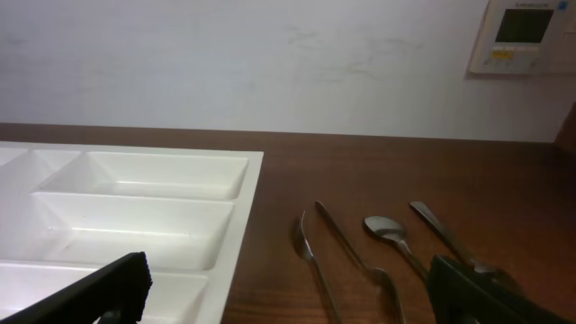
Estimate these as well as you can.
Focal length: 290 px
### Could you work out how far sideways the hand needs to shift to line up with the utensil at (389, 230)? Use millimetres.
128 mm to the right

### Along the approach vector, what's the offset from the TCP to the utensil at (389, 230)? Use millimetres.
223 mm

